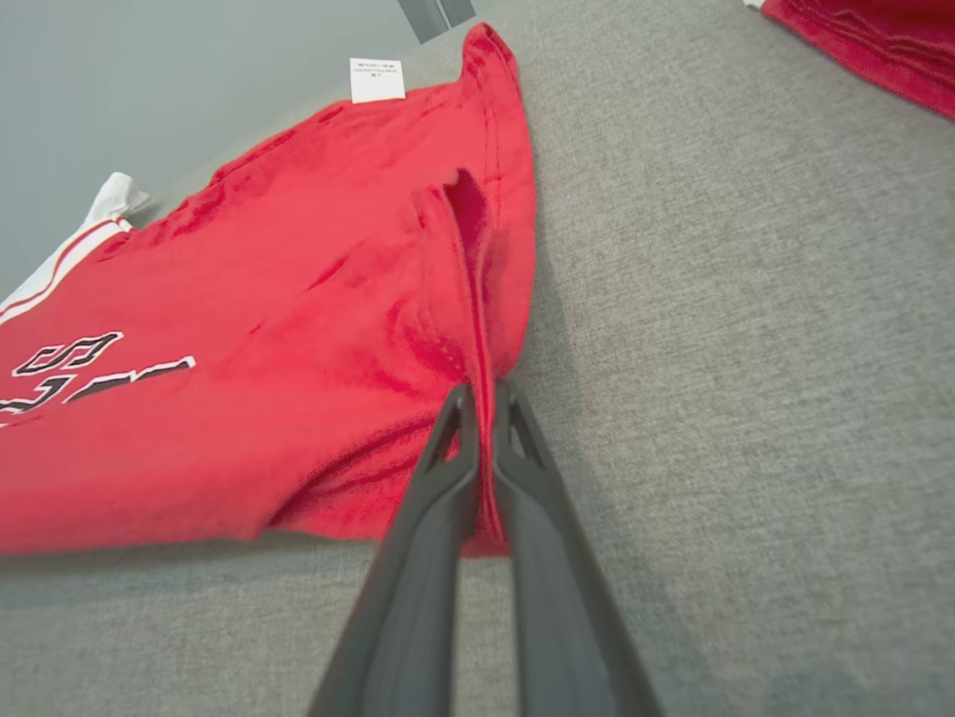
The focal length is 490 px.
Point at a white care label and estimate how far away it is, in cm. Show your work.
Location: (375, 73)
Opposite edges: (351, 81), (402, 75)
Apparent span = √((402 - 351)² + (81 - 75)²) = 51 px
Real span ≈ 2.7 cm
Distance from the camera = focal length · real span / apparent span = 490 · 2.7 / 51 = 25.9 cm
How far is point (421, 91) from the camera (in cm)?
24.2
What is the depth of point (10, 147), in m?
0.657
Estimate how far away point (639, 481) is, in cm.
11.6
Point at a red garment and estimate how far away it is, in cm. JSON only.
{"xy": [216, 379], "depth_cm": 18.2}
